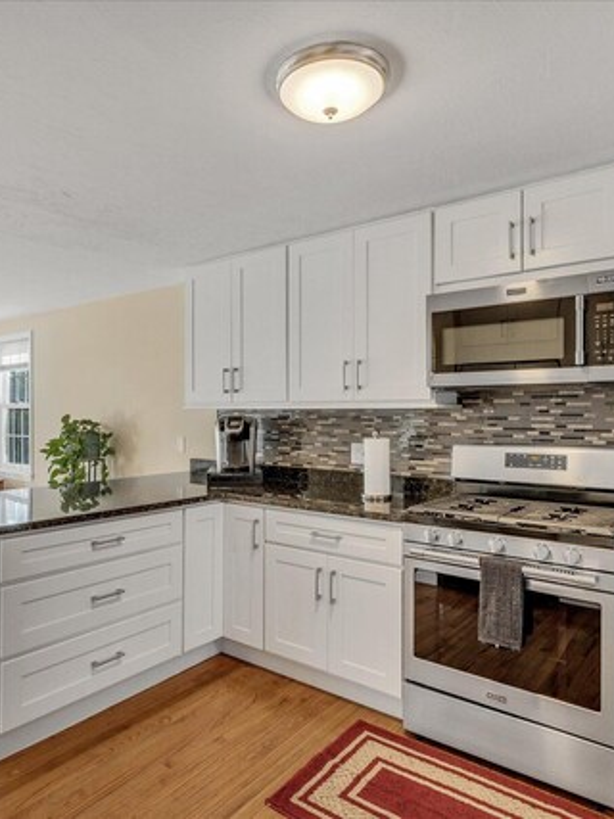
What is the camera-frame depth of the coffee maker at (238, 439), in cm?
345.3
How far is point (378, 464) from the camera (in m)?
2.719
